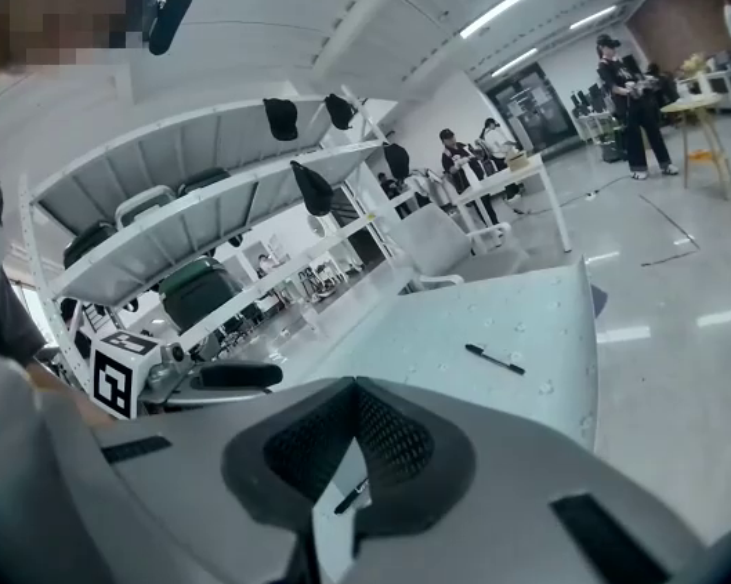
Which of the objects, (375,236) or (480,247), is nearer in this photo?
(480,247)

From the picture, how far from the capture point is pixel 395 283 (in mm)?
1167

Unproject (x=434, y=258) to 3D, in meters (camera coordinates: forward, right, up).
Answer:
(1.193, 0.410, 0.193)

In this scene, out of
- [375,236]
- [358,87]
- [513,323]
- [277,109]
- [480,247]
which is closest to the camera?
[513,323]

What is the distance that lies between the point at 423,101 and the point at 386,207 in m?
4.53

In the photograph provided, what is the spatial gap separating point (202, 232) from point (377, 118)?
4.14 metres

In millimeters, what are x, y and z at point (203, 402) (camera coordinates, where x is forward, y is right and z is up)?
(143, -139, -98)

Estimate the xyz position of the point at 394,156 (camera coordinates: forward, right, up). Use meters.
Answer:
(1.259, 0.204, 0.926)

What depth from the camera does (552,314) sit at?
0.34m

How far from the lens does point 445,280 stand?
0.95 metres

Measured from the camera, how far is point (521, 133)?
8.300ft

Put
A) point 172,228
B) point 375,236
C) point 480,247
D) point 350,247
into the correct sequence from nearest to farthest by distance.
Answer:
point 172,228 → point 480,247 → point 375,236 → point 350,247

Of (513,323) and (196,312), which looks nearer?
(513,323)

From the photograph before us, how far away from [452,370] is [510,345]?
12.5 cm

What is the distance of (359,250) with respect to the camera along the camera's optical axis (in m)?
4.35

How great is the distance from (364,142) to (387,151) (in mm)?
186

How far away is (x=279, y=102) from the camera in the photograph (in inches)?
28.73

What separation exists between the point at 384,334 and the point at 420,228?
830 mm

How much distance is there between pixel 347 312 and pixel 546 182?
1713 mm

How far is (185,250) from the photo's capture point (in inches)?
36.86

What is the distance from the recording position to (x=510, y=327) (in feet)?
1.28

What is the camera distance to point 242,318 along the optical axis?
525.4 centimetres

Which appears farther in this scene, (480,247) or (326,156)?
(480,247)
